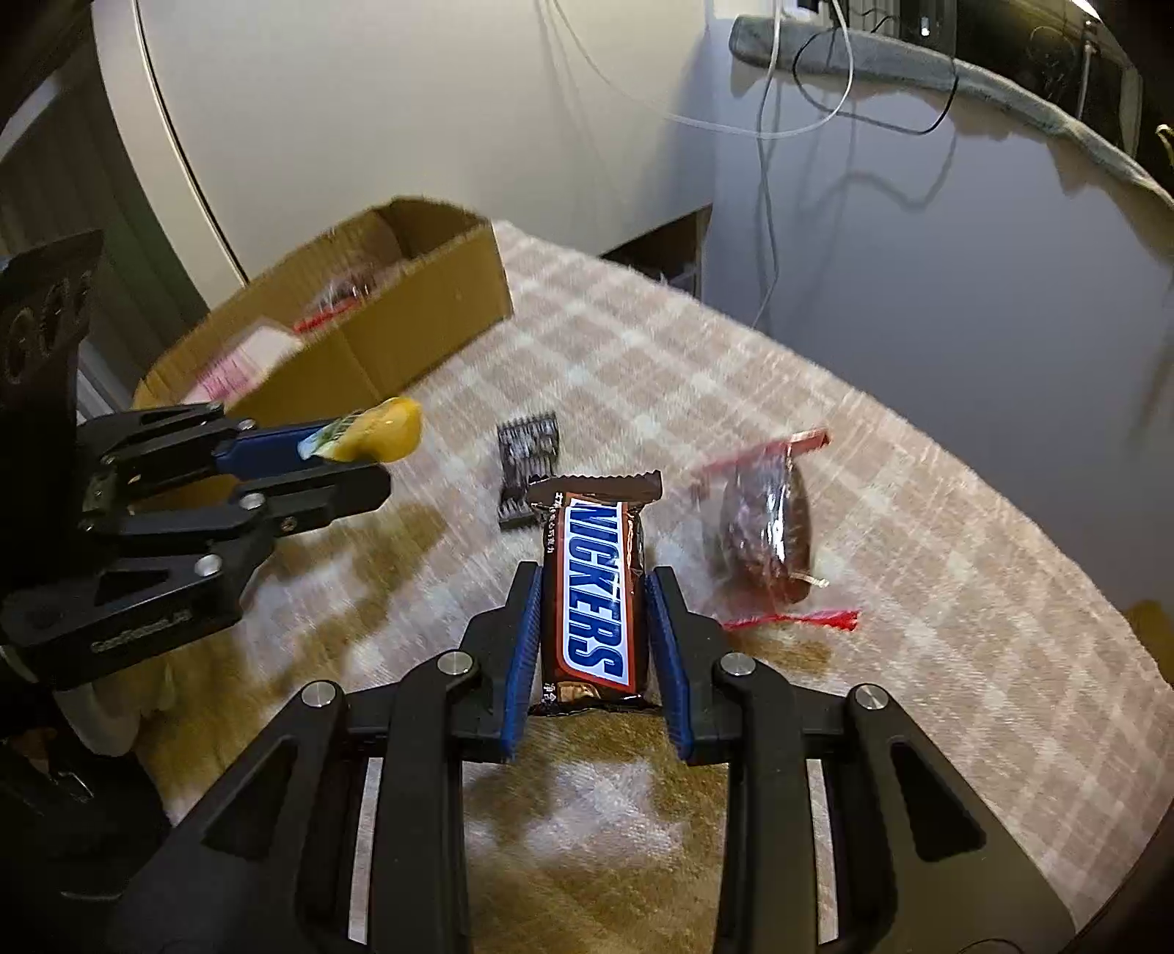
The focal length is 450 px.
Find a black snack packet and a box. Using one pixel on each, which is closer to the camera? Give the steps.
Black snack packet: at (527, 467), depth ~ 18.8 cm
Box: at (412, 316), depth ~ 21.3 cm
Comparison: 18.8 < 21.3
Closer: black snack packet
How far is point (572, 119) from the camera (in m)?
0.390
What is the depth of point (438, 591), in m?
0.166
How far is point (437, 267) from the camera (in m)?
0.207
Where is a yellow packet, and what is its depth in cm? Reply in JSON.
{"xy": [375, 439], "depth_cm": 13.6}
